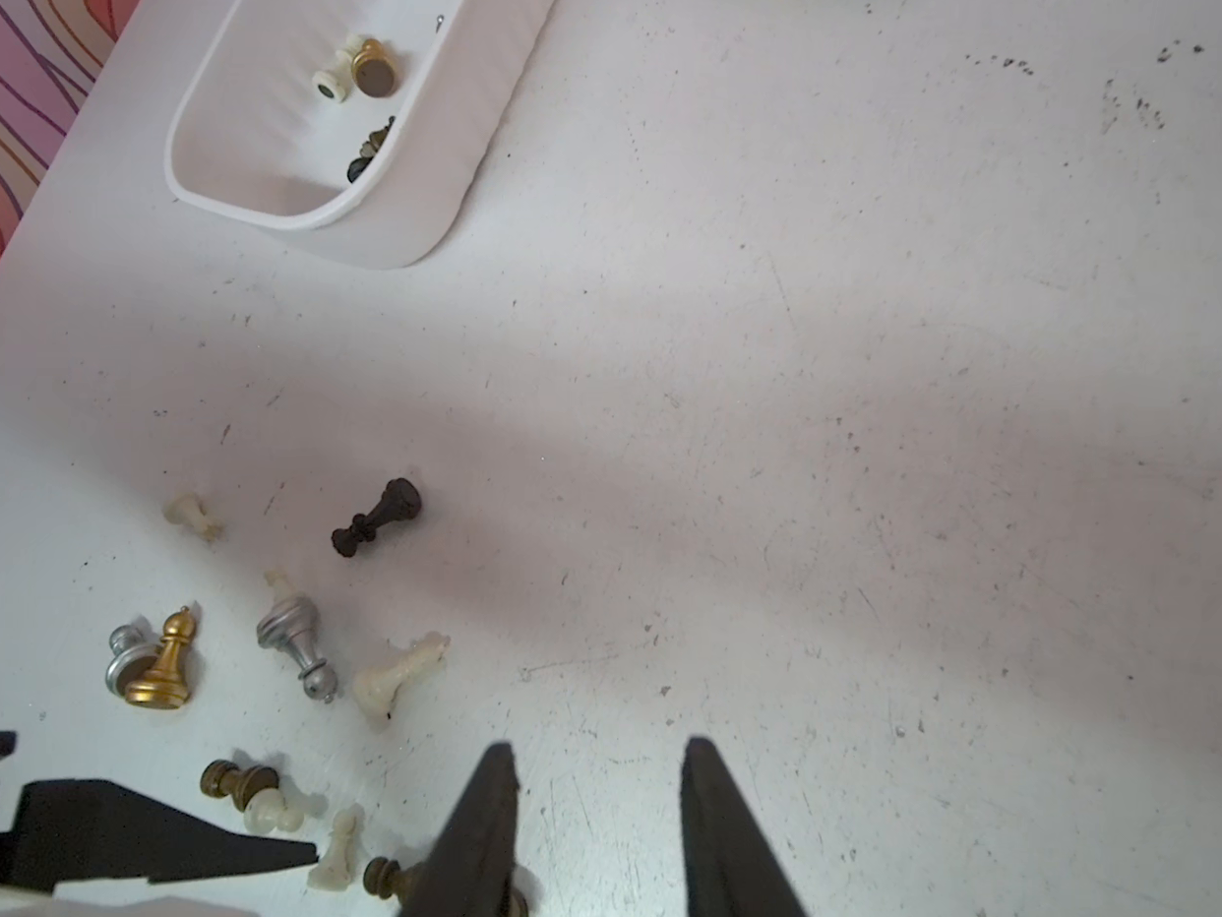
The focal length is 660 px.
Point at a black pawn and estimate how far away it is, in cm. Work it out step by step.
Location: (401, 504)
Opposite edges: (341, 554), (415, 488)
Apparent size = √((415 - 341)² + (554 - 488)²) = 99 px
Physical size ≈ 4.6 cm
Depth = focal length · physical size / apparent size = 660 · 4.6 / 99 = 30.7 cm
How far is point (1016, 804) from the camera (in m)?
0.19
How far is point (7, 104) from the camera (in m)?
0.55
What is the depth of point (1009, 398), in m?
0.22
